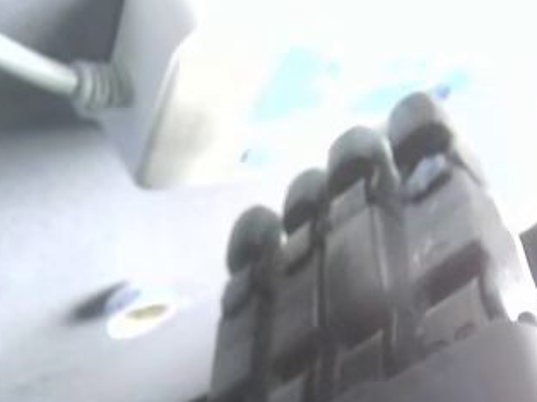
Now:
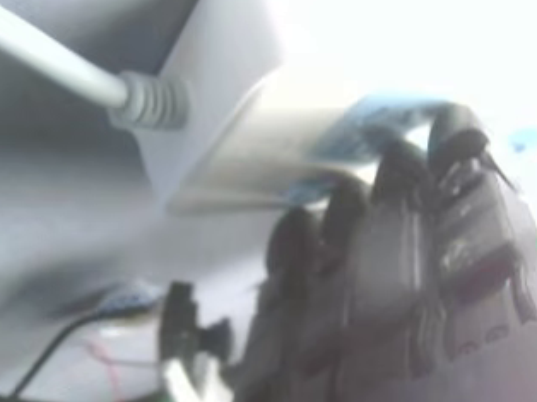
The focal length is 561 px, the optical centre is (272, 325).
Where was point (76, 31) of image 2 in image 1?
[30, 32]
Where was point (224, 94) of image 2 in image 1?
[157, 65]
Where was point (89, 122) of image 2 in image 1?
[58, 117]
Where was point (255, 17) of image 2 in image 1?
out of view
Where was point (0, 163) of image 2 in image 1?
out of view
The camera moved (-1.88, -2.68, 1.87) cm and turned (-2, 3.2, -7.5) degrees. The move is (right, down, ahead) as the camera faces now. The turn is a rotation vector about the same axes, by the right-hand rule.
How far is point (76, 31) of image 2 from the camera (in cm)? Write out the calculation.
Match in image 1: (30, 32)
Lens distortion: small
With the camera's turn undone = (30, 32) rotated by (2, -3.2, 7.5) degrees = (31, -34)
Shift in y = -34 - 31 = -65 px
Pixels from centre = -34 - 325 = -359 px
Depth = (focal length * move down - pixels from centre * move ahead) / shift = (561 * (-2.68) - (-359) * 1.87) / (-65) = (-1503.48 - (-671.33)) / (-65) = -832.15 / (-65) = 12.8 cm
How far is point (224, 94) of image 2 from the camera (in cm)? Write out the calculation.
Match in image 1: (157, 65)
Lens distortion: small
With the camera's turn undone = (157, 65) rotated by (2, -3.2, 7.5) degrees = (159, 22)
Shift in y = 22 - 94 = -72 px
Pixels from centre = 22 - 325 = -303 px
Depth = (focal length * move down - pixels from centre * move ahead) / shift = (561 * (-2.68) - (-303) * 1.87) / (-72) = (-1503.48 - (-566.61)) / (-72) = -936.87 / (-72) = 13.0 cm
